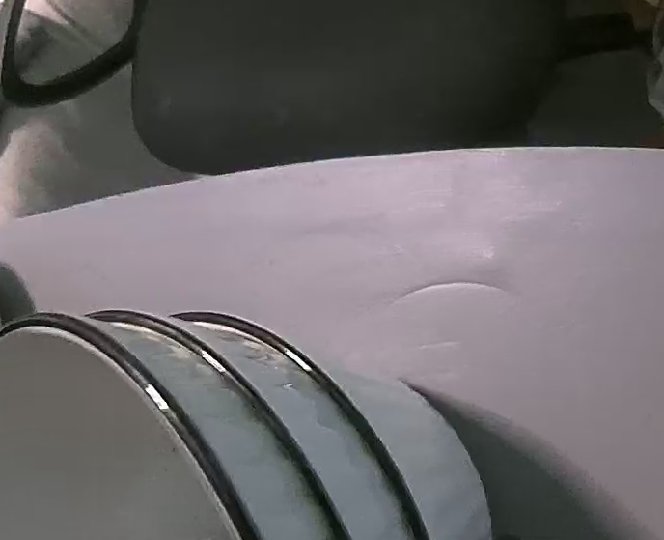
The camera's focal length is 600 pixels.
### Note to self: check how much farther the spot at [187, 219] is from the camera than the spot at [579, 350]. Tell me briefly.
About 8.0 cm further away.

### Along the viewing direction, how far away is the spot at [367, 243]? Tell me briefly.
Depth: 16.3 cm.

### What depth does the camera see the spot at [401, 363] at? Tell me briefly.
15.3 cm.

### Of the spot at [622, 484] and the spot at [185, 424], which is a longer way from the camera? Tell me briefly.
The more distant is the spot at [622, 484].

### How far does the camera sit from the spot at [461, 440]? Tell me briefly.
Depth: 14.0 cm.

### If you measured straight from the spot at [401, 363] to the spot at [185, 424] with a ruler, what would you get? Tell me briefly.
About 9.1 cm.

